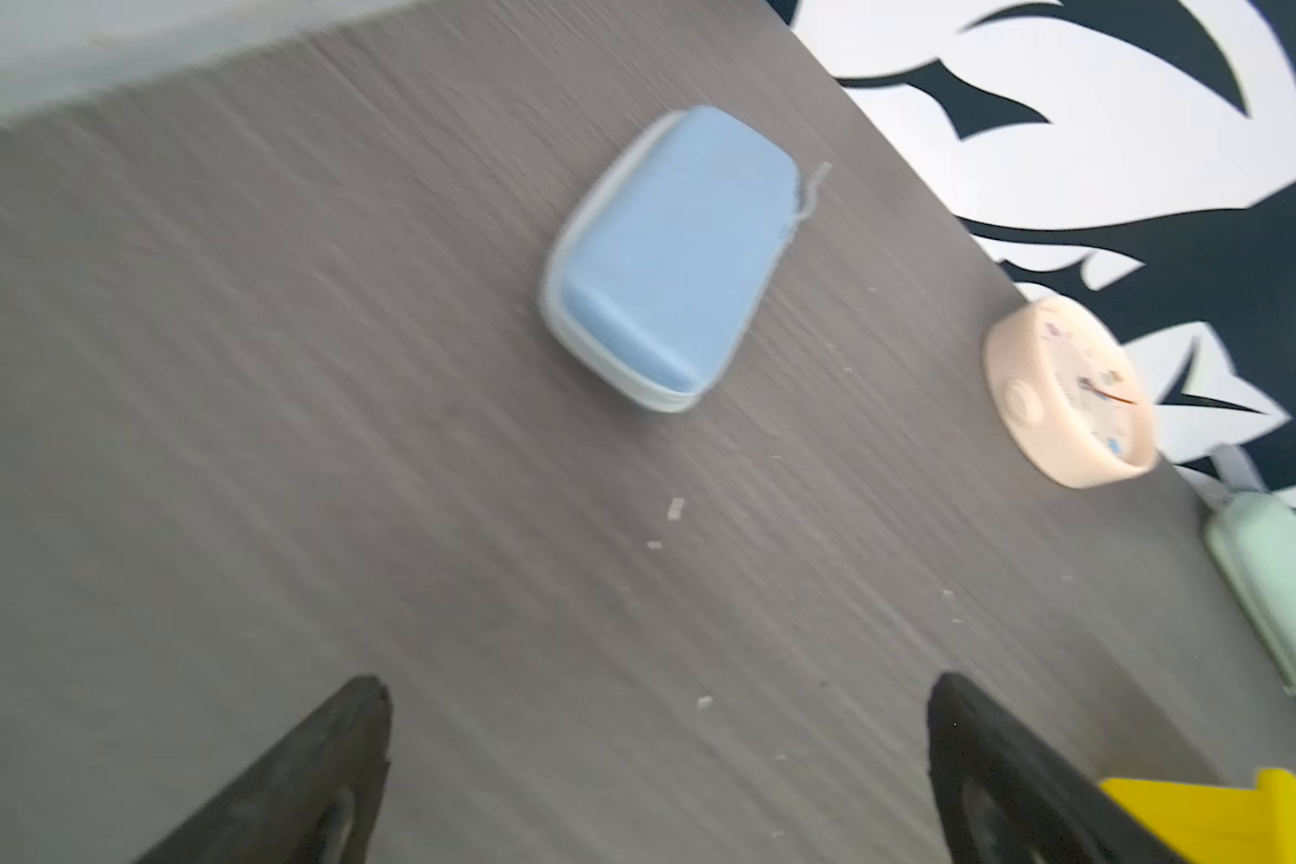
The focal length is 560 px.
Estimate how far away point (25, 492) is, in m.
0.14
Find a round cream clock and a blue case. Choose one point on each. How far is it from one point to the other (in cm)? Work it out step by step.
Round cream clock: at (1061, 379), depth ≈ 37.2 cm
Blue case: at (678, 233), depth ≈ 23.5 cm
Gap in the image plane ≈ 26.9 cm
Depth gap = 37.2 - 23.5 = 13.7 cm
Straight-line distance = sqrt(gap in the image plane^2 + depth gap^2) = sqrt(26.9^2 + 13.7^2) = 30.2 cm
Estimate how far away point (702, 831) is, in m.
0.19
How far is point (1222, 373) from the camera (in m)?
0.46
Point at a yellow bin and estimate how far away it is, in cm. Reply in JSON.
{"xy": [1267, 841], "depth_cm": 21.5}
